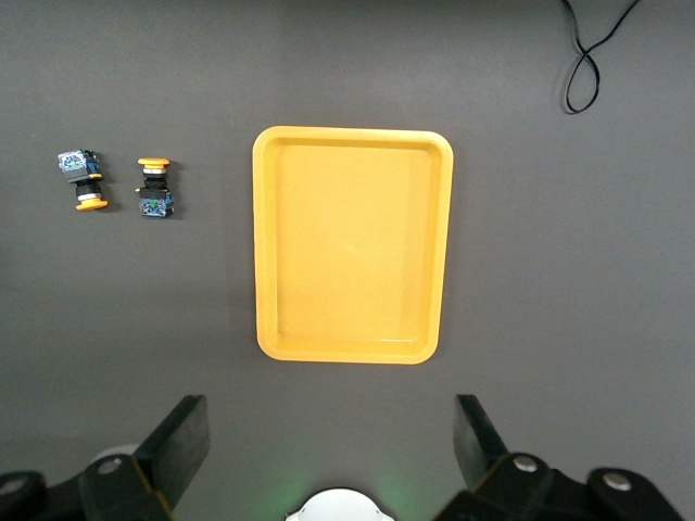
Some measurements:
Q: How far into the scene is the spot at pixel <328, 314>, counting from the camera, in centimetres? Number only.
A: 63.4
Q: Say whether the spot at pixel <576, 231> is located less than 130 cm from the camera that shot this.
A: Yes.
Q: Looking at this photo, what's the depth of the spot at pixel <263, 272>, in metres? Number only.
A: 0.592
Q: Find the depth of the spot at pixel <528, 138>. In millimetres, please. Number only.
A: 573
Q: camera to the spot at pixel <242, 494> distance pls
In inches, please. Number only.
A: 28.1
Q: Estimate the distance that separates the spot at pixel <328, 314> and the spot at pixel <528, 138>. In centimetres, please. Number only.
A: 37.7
